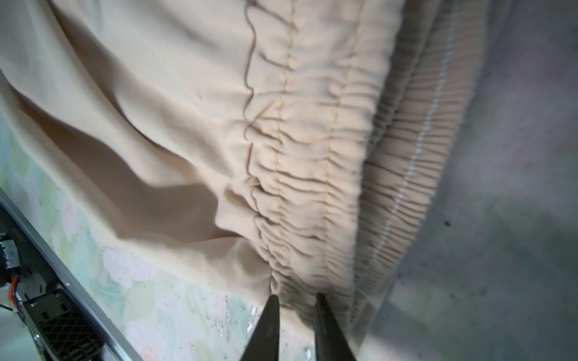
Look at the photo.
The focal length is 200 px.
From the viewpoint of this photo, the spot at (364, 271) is 9.3 cm away.
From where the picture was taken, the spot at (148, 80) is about 10.5 cm away.
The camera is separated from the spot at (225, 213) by 11.4 cm.
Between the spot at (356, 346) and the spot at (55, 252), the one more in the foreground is the spot at (356, 346).
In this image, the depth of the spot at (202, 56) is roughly 8.1 cm.
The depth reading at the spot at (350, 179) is 7.5 cm.
